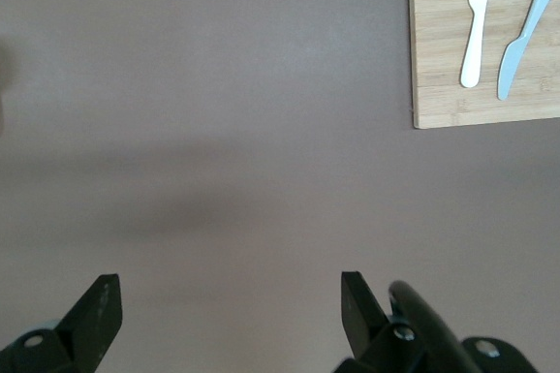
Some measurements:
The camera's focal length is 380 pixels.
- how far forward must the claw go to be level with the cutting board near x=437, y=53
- 13.0 in
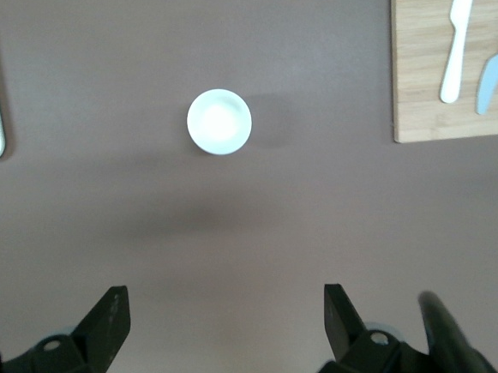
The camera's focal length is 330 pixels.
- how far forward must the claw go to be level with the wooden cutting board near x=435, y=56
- 11.4 in
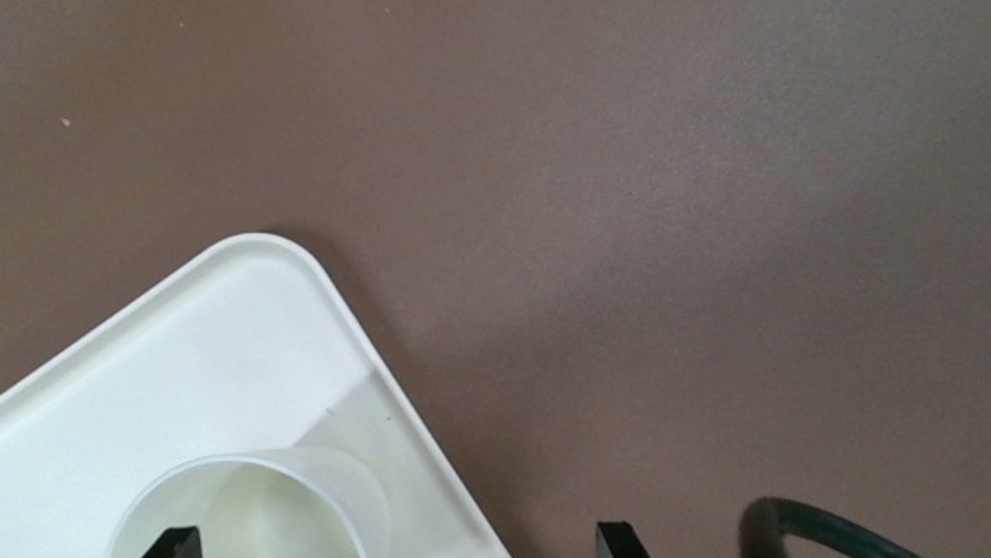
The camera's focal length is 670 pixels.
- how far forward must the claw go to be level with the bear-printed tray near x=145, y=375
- 4.2 in
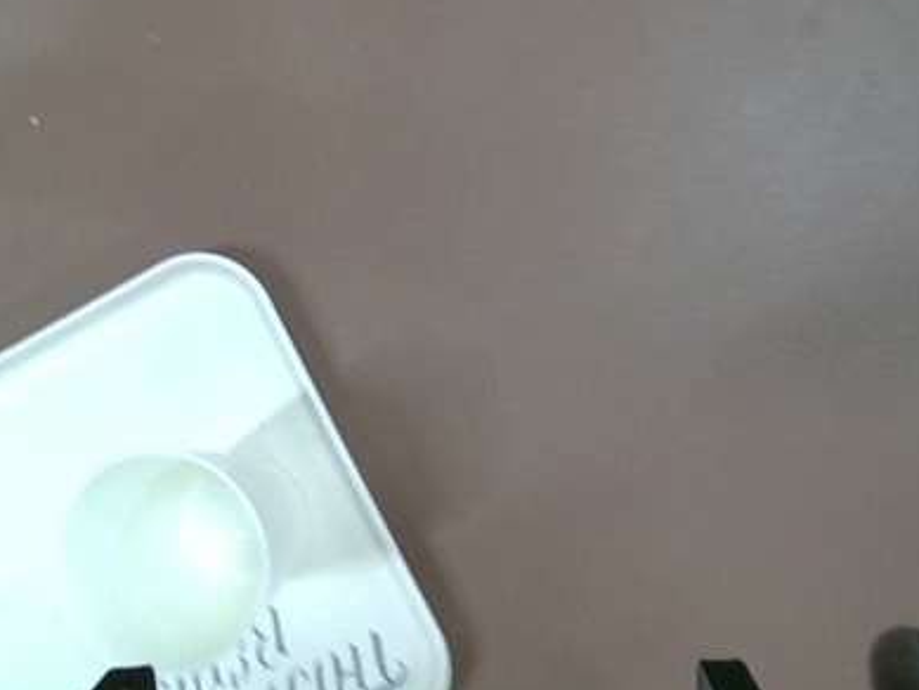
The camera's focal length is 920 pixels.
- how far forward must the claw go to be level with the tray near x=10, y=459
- 9.0 in
